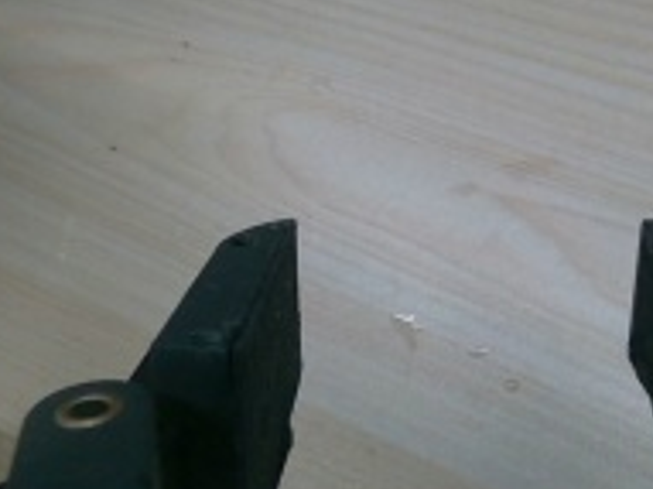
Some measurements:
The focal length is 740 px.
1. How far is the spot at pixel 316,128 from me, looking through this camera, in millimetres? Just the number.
208
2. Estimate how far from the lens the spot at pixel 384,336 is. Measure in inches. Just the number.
6.8
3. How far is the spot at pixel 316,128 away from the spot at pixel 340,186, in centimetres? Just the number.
2.2
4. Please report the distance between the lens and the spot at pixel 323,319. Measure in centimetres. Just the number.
17.7
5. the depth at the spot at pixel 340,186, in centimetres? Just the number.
19.7
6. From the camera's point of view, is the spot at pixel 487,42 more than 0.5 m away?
no
